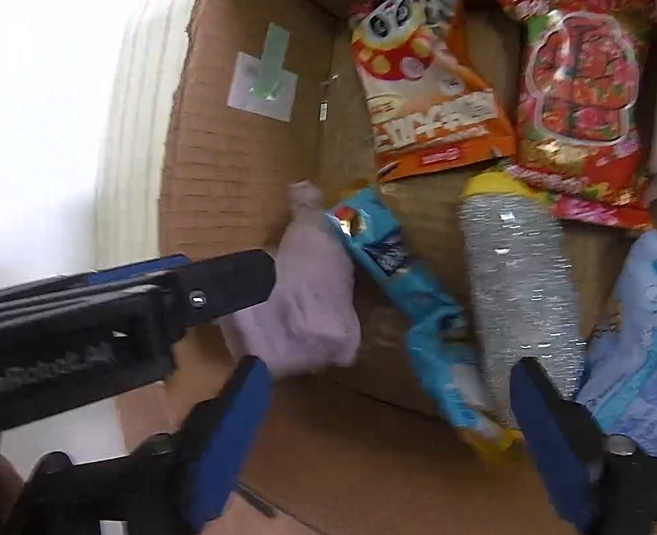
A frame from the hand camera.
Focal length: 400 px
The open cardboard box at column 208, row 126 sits 17.2 cm from the camera.
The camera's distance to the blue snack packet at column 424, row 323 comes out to 18.7 cm.
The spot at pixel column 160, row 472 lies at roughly 7.1 cm from the camera.
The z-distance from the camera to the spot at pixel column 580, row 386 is 14.9 cm.
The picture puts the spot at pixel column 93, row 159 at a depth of 43.8 cm.
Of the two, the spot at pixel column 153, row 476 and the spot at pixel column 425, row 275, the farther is the spot at pixel column 425, row 275.
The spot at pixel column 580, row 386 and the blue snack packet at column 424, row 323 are 8.1 cm apart.
